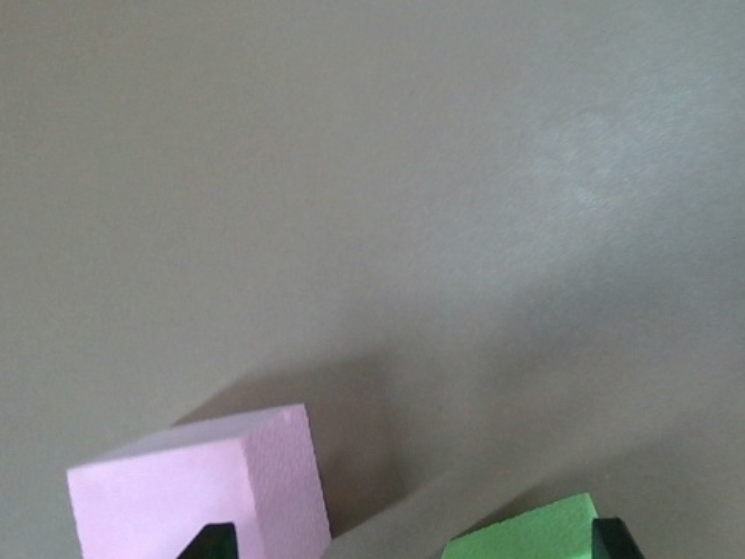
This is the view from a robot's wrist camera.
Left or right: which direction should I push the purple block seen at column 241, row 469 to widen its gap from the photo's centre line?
Left

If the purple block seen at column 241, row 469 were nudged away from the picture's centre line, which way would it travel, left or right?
Left

